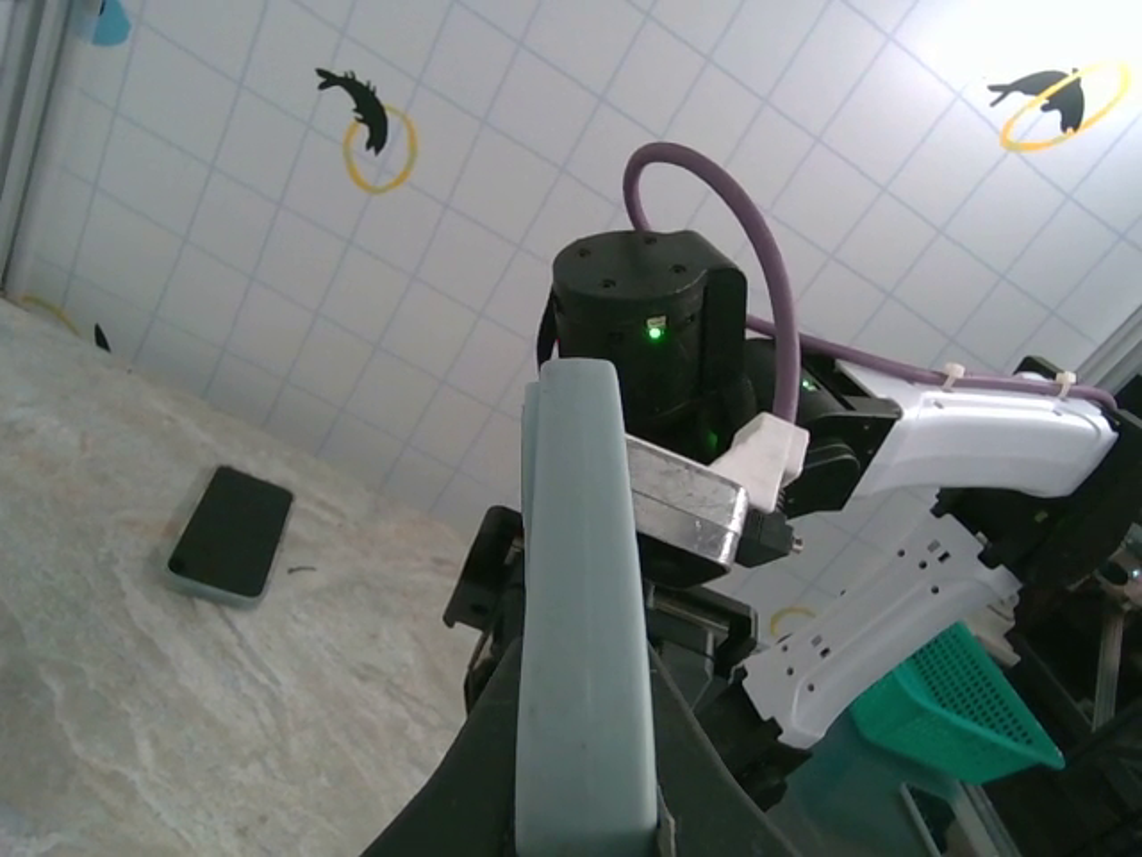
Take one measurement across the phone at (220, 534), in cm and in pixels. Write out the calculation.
True size: about 6.7 cm
Endpoints: (190, 523), (273, 554)
Size in pixels = sqrt((273 - 190)^2 + (554 - 523)^2) = 89 px
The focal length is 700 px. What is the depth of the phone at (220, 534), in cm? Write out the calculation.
Depth = focal length * true size / size in pixels = 700 * 6.7 / 89 = 52.7 cm
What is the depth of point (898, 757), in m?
0.859
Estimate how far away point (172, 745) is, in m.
0.419
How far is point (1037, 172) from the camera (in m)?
0.671
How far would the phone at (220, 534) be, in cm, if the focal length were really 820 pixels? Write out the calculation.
Depth = focal length * true size / size in pixels = 820 * 6.7 / 89 = 61.7 cm
